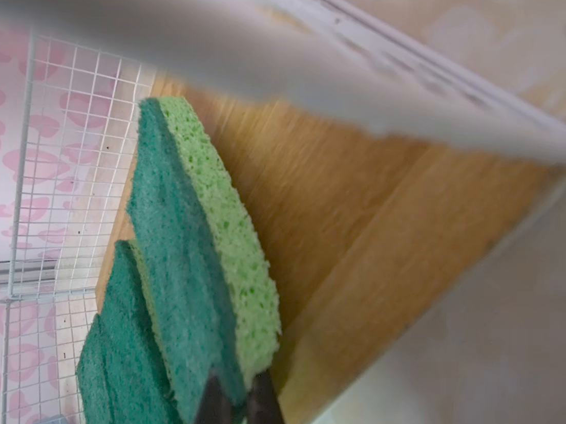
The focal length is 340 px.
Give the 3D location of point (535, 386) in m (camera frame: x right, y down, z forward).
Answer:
(0.053, 0.034, 0.086)

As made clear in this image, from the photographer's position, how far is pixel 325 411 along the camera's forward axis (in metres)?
0.13

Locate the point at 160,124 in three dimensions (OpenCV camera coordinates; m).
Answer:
(-0.048, -0.032, 0.126)

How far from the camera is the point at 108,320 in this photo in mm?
211

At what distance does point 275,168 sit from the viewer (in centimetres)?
12.2

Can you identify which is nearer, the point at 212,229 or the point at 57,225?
the point at 212,229

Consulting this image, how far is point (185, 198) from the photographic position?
0.11 metres

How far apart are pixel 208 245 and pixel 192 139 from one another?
0.145ft

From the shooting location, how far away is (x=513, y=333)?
8.8 centimetres

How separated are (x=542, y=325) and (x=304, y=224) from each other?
0.06m

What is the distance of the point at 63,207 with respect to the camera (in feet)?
1.62

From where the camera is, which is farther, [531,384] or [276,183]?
[276,183]

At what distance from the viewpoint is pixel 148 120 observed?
0.428 feet

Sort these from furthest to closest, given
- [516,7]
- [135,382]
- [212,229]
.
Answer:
[135,382], [212,229], [516,7]

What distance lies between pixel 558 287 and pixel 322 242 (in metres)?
0.05

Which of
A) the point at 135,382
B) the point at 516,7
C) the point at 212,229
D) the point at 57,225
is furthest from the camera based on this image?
the point at 57,225

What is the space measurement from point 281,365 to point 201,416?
0.05 metres

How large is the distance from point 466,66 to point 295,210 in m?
0.06

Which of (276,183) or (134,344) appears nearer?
(276,183)

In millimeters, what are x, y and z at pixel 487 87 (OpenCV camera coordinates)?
(48, -28, 87)

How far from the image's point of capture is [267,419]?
0.247 feet

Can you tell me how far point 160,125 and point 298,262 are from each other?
0.07 metres

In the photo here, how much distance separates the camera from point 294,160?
0.377 feet
